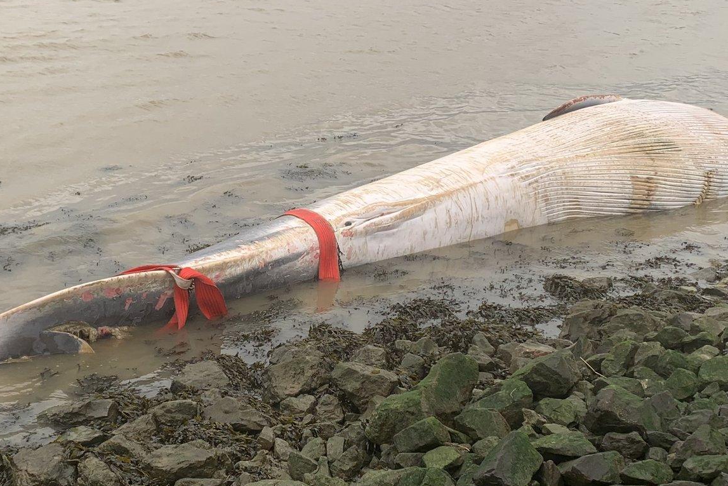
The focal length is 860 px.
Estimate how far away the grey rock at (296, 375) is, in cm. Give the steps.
Opposite edges: (265, 383), (328, 368)
Real size: about 36.5 cm
Size in pixels = sqrt((328 - 265)^2 + (383 - 368)^2) = 65 px
Depth = focal length * real size / size in pixels = 860 * 36.5 / 65 = 482.9 cm
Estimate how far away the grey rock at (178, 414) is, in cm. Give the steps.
Opposite edges: (152, 415), (200, 405)
Real size: about 25.1 cm
Size in pixels = sqrt((200 - 152)^2 + (415 - 405)^2) = 49 px
Depth = focal length * real size / size in pixels = 860 * 25.1 / 49 = 440.5 cm
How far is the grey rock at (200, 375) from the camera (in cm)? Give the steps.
Opposite edges: (170, 388), (229, 380)
Real size: about 34.2 cm
Size in pixels = sqrt((229 - 170)^2 + (388 - 380)^2) = 60 px
Depth = focal length * real size / size in pixels = 860 * 34.2 / 60 = 490.2 cm
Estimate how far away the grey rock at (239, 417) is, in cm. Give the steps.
Opposite edges: (210, 405), (267, 426)
Real size: about 31.5 cm
Size in pixels = sqrt((267 - 210)^2 + (426 - 405)^2) = 61 px
Depth = focal length * real size / size in pixels = 860 * 31.5 / 61 = 444.1 cm
